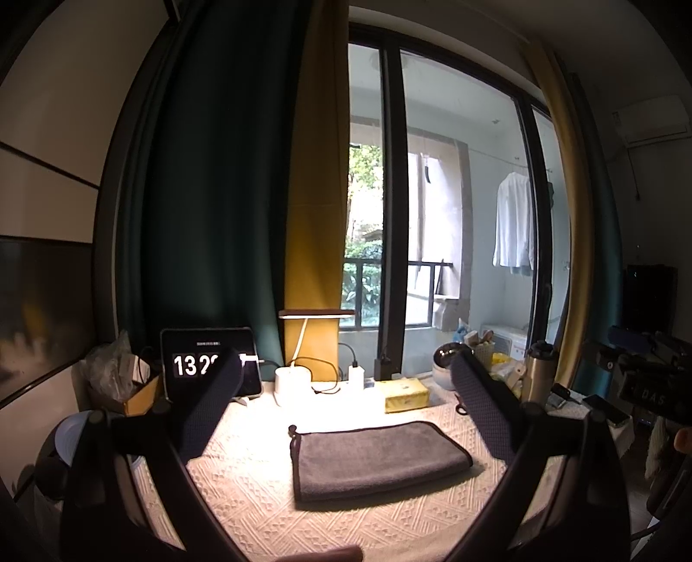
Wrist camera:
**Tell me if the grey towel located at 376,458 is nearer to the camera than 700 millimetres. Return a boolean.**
true

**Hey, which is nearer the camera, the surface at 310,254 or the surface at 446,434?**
surface at 446,434

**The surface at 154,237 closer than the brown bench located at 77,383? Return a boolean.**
not in frame

